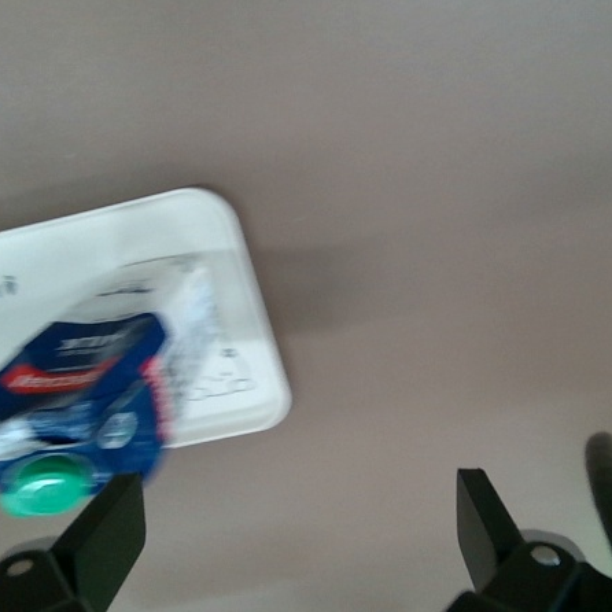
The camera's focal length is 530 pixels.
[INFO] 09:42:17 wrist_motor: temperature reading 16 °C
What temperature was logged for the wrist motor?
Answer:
16 °C
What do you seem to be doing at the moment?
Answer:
I seem to be moving a packaged item onto or off a white tray.
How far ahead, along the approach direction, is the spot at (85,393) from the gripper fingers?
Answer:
Around 3.2 inches to go.
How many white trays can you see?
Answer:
One
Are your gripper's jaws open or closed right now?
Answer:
Open
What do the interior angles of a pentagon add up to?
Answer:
540 degrees
